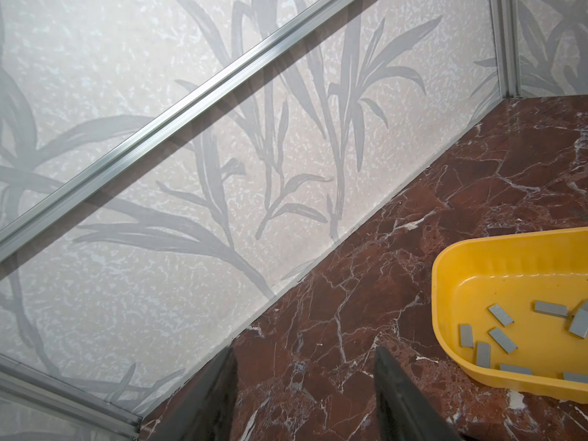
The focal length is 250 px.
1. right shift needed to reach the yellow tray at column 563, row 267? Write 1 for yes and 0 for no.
1
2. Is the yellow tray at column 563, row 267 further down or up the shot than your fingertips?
up
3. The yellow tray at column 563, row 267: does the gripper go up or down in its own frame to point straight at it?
down
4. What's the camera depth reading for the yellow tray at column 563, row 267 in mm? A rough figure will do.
310 mm
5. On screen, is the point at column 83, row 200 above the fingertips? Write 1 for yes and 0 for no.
1
